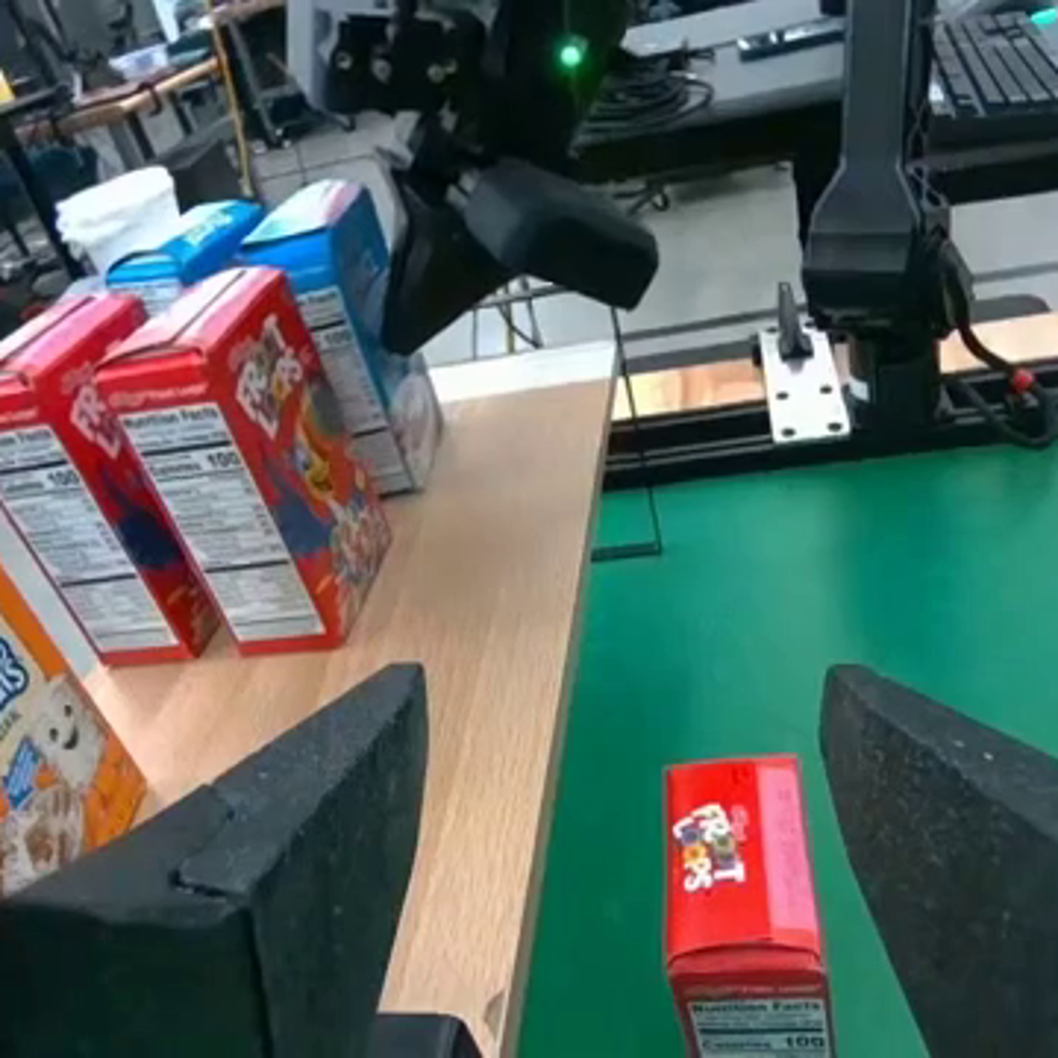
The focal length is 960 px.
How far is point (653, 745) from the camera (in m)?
0.470
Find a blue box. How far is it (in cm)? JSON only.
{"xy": [318, 239], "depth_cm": 36.5}
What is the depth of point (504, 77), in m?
0.331
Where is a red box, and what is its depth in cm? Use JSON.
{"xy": [19, 407], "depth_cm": 30.4}
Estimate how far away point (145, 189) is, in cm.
345.3
